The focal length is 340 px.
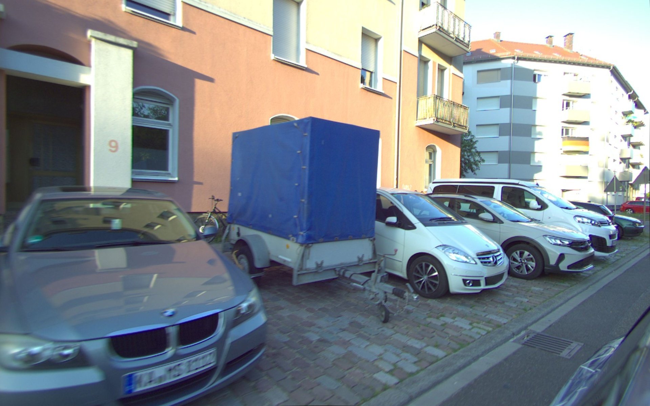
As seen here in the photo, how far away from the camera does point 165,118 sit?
26.9 ft

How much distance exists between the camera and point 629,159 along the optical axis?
151ft

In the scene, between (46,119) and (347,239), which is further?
(46,119)

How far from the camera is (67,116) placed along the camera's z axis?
8.39 metres

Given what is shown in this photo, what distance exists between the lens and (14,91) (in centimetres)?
778

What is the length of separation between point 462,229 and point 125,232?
4.70 metres

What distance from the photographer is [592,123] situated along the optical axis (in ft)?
119

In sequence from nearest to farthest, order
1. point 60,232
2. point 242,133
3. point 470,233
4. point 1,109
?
point 60,232 → point 470,233 → point 242,133 → point 1,109

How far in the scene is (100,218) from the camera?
4.59 meters

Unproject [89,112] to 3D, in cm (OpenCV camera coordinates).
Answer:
(-477, -172, 694)

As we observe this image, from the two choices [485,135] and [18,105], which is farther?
[485,135]

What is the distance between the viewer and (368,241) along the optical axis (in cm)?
488

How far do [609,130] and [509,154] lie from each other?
1240 centimetres

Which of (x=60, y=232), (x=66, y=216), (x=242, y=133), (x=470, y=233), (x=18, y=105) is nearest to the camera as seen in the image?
(x=60, y=232)

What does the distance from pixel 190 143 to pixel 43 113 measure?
3.55 meters

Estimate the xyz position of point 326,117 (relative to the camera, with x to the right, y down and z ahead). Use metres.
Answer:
(0.07, -0.99, 4.24)

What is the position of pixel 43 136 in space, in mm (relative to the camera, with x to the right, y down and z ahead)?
(-6681, -1443, 8103)

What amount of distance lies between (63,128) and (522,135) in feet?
126

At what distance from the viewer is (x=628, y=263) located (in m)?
8.00

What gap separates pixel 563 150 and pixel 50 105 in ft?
140

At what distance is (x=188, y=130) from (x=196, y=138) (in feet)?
0.92

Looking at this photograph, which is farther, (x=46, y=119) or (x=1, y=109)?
(x=46, y=119)

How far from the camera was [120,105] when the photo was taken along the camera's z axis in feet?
23.1
